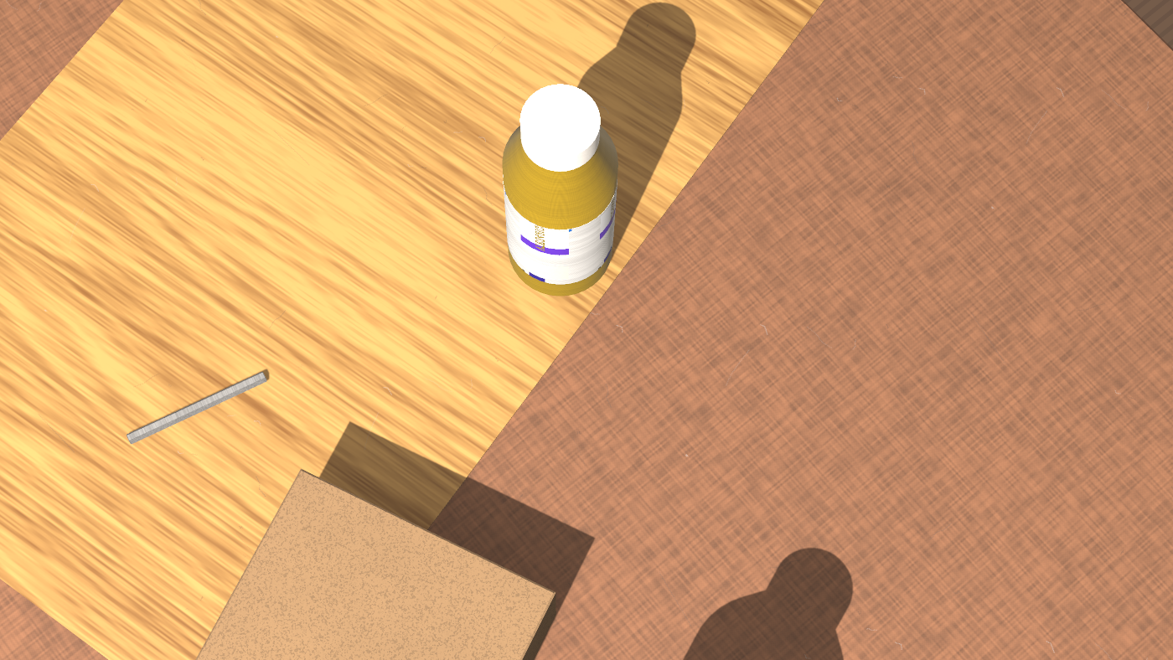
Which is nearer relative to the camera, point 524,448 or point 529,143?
point 529,143

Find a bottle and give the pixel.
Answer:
(560,192)

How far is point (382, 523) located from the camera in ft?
2.532

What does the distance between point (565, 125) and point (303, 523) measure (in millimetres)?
186

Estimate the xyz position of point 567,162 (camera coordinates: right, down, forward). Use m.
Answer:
(-0.007, -0.063, 0.738)

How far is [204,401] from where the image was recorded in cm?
83.3

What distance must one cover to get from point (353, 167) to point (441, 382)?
0.107 meters

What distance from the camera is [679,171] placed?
2.869 ft

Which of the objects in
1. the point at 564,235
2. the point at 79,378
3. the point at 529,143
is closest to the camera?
the point at 529,143

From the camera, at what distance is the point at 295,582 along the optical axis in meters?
0.764

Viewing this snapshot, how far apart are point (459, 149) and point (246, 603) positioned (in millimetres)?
230

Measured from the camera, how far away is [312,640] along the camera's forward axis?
757 mm

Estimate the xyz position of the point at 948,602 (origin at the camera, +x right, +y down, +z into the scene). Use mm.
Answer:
(149, 112, 815)

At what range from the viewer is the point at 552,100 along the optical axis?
74.1 centimetres

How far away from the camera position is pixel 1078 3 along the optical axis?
0.905 meters

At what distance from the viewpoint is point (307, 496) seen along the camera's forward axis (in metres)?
0.775

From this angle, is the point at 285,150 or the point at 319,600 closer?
the point at 319,600

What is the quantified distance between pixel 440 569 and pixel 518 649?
0.043 m
